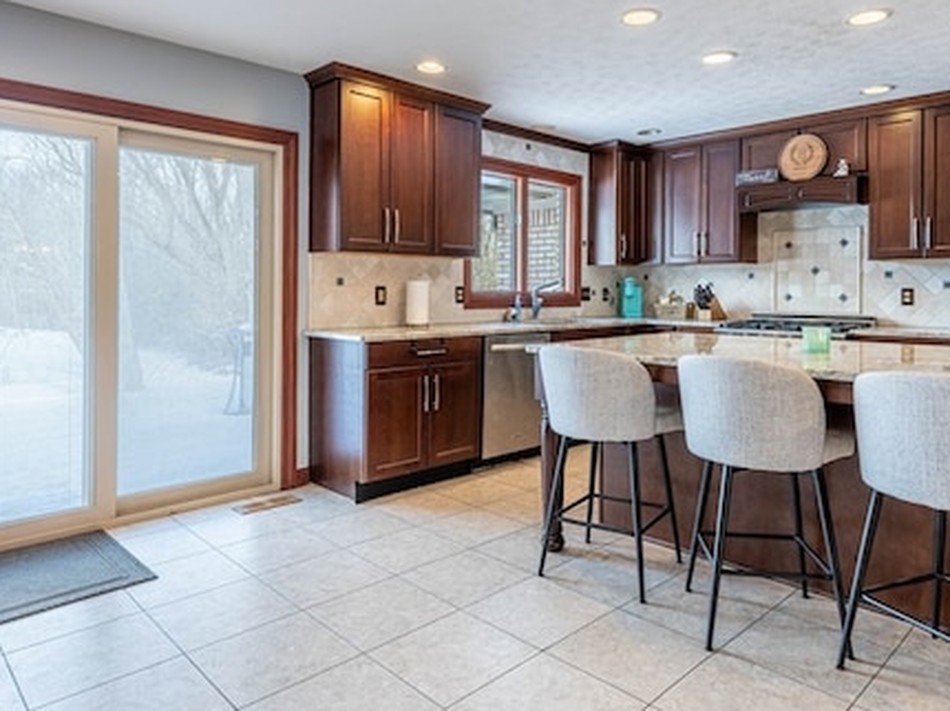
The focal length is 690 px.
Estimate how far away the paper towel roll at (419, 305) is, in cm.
453.1
